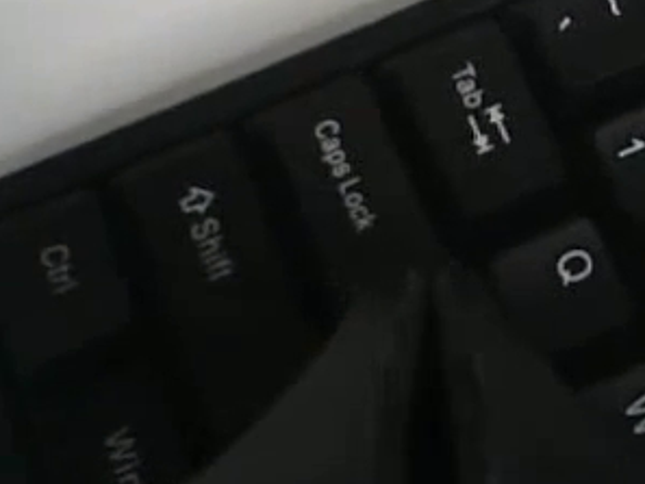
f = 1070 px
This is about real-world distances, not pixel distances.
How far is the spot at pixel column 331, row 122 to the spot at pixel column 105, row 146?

3.0cm.

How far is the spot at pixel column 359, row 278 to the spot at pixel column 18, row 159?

5.5cm.

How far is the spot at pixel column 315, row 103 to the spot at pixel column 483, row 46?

2.3cm.

